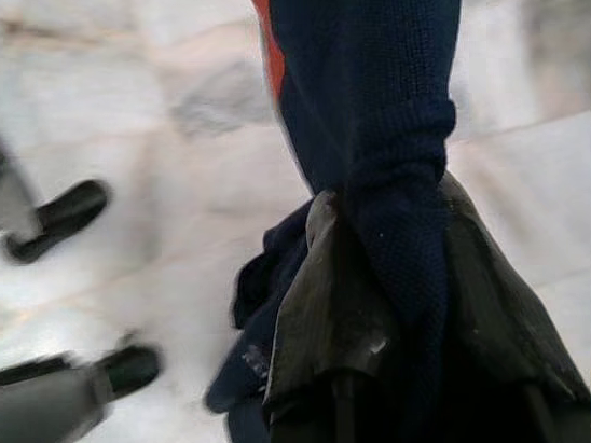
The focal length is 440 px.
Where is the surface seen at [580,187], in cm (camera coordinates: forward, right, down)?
(89.2, 60.8, -7.3)

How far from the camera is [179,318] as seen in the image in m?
0.764

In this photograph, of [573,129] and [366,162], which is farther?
[573,129]

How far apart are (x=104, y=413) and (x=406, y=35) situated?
51.4cm

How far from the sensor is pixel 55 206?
0.725 metres

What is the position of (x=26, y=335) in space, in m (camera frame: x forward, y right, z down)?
(0.724, -0.434, 0.184)

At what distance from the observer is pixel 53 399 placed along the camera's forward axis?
15.77 inches

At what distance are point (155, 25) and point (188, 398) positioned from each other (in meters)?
0.705

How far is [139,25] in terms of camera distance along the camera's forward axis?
2.826ft

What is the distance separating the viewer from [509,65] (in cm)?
91.8

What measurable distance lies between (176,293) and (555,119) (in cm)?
86.0

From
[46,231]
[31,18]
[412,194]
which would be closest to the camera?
[412,194]

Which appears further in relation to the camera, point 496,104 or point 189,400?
point 496,104

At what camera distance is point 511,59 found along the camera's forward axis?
0.921 metres

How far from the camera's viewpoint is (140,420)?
28.90 inches

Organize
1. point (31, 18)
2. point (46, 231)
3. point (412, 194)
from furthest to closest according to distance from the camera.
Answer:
point (31, 18), point (46, 231), point (412, 194)

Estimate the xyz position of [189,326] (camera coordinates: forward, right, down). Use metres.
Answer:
(0.763, -0.182, 0.180)

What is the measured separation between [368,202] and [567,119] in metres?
1.055

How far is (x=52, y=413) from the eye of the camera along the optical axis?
0.393 metres

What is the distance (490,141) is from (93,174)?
781mm

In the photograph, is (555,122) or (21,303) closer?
(21,303)

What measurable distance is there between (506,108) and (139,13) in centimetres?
78.4

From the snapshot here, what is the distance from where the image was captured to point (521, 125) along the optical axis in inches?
35.42
